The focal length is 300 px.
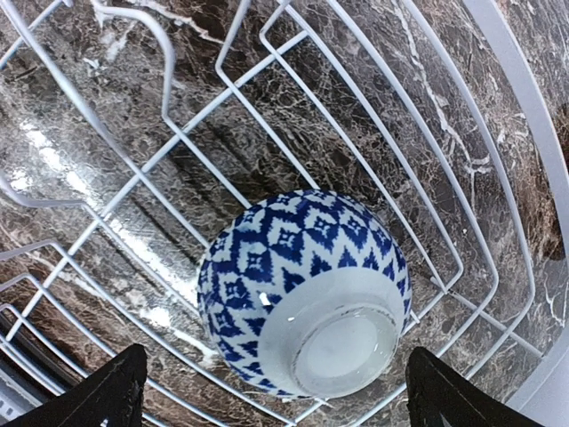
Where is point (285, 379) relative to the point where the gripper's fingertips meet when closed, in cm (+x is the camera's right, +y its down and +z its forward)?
(0.4, 1.7, 2.2)

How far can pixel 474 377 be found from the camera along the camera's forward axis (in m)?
0.264

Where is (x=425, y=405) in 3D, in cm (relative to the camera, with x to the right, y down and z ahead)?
(4.9, 6.3, 7.8)

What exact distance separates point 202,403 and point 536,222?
352 millimetres

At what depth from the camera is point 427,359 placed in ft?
0.268

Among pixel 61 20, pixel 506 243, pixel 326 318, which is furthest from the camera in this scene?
pixel 506 243

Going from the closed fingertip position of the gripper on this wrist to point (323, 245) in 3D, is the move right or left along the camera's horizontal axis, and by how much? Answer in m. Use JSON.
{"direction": "right", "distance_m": 0.018}

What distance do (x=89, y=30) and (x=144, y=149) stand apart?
0.273 feet

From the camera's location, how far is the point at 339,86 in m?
0.169

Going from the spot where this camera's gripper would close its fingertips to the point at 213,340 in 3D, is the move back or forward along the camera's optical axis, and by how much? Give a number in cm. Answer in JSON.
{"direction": "forward", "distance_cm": 3.6}

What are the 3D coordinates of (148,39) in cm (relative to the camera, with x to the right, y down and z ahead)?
(-7.1, -9.8, 14.2)

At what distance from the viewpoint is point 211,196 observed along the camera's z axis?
168mm

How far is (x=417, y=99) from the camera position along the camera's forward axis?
0.180m

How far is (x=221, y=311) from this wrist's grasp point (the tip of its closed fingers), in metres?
0.038

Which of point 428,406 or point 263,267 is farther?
point 263,267

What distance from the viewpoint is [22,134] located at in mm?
136

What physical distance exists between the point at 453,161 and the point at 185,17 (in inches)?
7.98

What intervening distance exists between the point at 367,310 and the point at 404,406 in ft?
0.747

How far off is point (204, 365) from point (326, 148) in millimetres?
164

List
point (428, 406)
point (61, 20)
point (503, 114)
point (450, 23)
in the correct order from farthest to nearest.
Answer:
point (503, 114), point (450, 23), point (61, 20), point (428, 406)

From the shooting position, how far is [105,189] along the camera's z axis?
0.507ft

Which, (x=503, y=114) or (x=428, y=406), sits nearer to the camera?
(x=428, y=406)

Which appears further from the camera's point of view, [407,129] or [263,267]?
[407,129]

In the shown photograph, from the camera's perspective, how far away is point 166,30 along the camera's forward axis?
5.61 inches

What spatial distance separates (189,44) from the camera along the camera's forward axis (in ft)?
0.482

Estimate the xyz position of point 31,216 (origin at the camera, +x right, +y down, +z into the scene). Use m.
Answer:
(-0.151, 0.002, 0.147)

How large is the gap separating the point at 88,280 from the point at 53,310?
41mm
